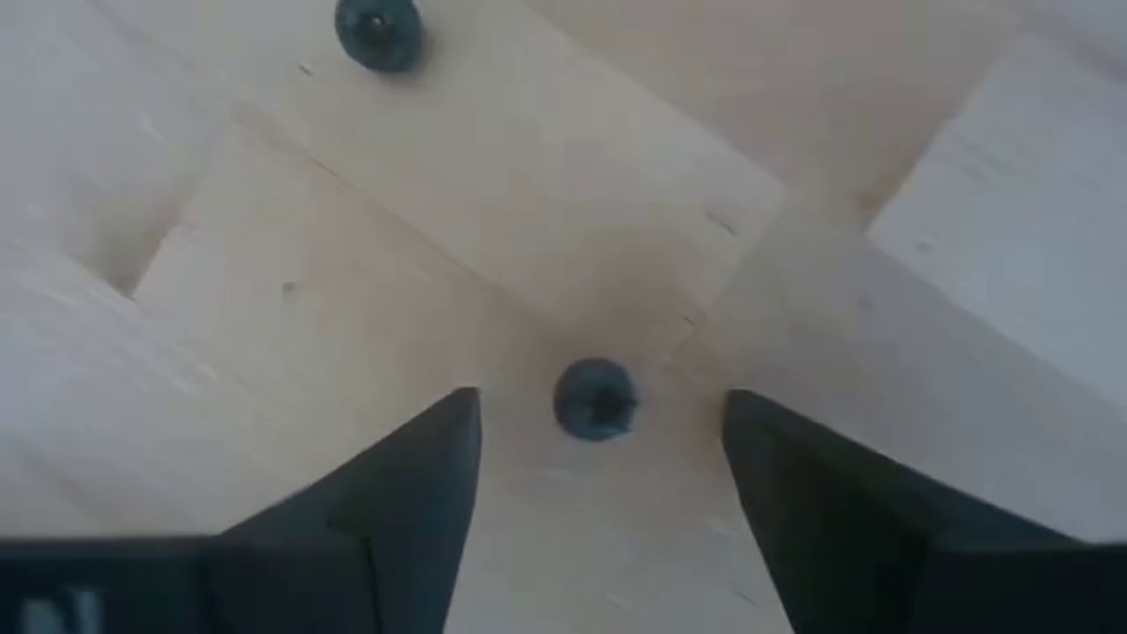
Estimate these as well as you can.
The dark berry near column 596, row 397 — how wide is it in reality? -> About 0.6 inches.
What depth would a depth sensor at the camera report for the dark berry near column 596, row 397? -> About 4.3 inches.
